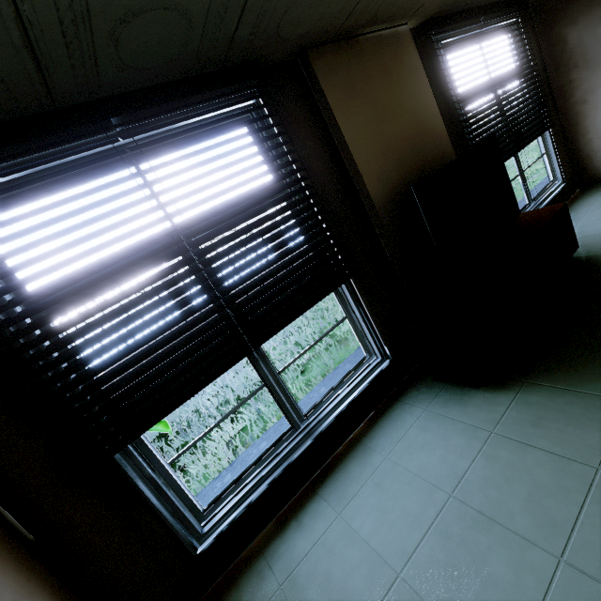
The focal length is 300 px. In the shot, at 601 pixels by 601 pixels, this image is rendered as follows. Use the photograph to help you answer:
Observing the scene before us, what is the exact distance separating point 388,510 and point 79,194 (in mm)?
2509

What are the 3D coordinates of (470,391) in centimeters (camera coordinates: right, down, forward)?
(130, 69, 230)

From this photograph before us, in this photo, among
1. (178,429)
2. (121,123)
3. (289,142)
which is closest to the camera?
(121,123)

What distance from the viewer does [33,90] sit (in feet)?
4.47

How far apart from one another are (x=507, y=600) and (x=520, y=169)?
15.0ft

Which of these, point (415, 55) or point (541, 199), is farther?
point (541, 199)

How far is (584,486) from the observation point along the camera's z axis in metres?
1.44

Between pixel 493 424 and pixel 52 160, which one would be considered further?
pixel 493 424

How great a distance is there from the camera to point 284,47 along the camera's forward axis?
6.91 ft

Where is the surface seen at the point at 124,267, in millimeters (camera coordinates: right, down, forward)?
(-986, -187, 1683)

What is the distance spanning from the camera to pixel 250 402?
4406 mm

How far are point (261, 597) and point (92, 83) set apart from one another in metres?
2.92

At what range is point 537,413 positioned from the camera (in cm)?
188

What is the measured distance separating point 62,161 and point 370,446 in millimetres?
2685

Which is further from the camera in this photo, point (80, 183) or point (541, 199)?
point (541, 199)

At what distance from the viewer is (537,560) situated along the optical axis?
51.2 inches

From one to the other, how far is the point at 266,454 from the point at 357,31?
339 cm

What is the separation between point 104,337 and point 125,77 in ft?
4.54

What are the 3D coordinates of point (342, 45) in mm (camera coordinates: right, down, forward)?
(337, -2055, 2422)

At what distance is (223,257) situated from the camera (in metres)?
1.94

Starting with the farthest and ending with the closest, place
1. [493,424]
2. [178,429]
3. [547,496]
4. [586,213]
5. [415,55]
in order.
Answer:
[178,429] > [586,213] > [415,55] > [493,424] > [547,496]

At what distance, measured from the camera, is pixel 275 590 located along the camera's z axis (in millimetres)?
1722

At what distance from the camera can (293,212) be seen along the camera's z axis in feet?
7.40
